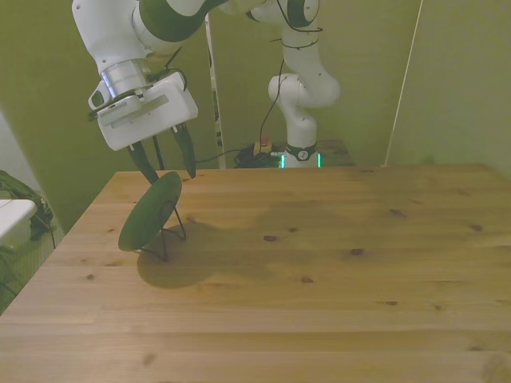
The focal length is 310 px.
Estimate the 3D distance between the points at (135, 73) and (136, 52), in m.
0.040
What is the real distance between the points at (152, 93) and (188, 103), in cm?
6.5
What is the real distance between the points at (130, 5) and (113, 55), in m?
0.110
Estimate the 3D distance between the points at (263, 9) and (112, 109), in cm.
48.7
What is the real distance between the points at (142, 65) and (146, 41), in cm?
4.6
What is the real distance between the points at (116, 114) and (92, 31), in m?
0.138
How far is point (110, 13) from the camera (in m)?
0.503
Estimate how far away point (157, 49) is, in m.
0.561
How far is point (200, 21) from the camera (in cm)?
51.9
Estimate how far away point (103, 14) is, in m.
0.497
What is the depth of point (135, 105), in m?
0.557
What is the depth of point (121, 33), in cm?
51.3
